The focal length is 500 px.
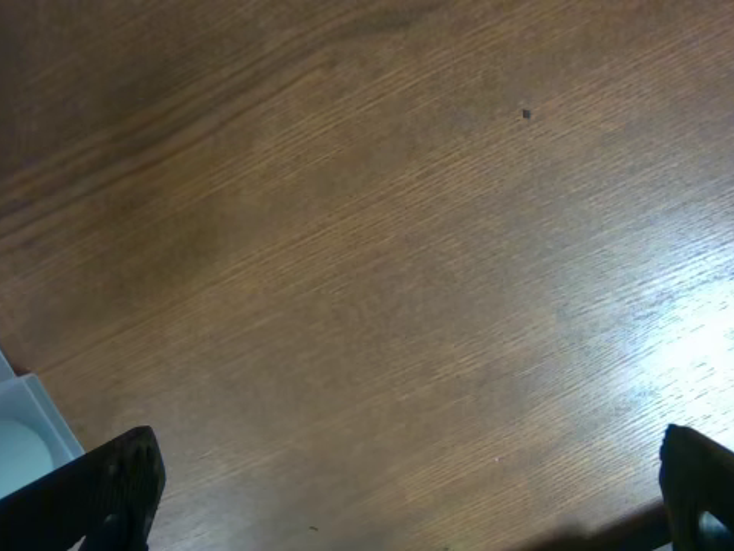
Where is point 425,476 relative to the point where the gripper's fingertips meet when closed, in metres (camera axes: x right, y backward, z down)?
(0.029, -0.201, 0.086)

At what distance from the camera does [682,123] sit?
25.2cm

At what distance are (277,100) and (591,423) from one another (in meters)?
0.255

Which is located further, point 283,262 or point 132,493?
point 283,262

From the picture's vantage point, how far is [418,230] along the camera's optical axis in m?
0.273

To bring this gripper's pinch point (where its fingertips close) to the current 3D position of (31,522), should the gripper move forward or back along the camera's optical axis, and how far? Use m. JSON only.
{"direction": "back", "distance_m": 0.025}

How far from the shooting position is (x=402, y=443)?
29.4 cm

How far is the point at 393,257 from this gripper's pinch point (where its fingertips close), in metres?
0.187

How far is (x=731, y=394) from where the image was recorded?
10.73 inches

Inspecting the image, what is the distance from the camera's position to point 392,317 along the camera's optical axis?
28.2cm

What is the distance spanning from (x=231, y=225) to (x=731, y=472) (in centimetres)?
25.4

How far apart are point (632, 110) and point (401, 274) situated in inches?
5.96

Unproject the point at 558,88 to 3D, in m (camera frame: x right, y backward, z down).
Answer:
(0.102, -0.255, -0.099)

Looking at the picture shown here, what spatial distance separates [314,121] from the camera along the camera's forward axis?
26.9 cm

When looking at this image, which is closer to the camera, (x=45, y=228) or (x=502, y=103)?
(x=502, y=103)

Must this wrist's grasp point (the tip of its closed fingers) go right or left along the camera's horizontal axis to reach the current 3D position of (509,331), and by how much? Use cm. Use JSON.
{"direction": "right", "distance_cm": 7.5}

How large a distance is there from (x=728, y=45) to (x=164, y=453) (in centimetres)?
39.0

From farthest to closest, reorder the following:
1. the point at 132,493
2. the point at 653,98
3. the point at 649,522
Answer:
the point at 649,522, the point at 653,98, the point at 132,493

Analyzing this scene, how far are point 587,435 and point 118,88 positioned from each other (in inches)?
12.92

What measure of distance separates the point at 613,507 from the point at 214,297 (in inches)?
10.56

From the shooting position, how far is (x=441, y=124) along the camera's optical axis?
0.263m

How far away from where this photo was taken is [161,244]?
0.940 ft

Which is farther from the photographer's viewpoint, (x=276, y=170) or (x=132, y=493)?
(x=276, y=170)

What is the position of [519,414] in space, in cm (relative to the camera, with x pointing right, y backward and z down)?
(8.9, -28.5, 8.1)

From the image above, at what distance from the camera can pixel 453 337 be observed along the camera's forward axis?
0.922 ft

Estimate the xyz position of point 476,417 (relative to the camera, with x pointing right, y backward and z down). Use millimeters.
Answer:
(64, -287, 83)

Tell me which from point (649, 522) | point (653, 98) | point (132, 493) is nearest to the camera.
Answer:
point (132, 493)
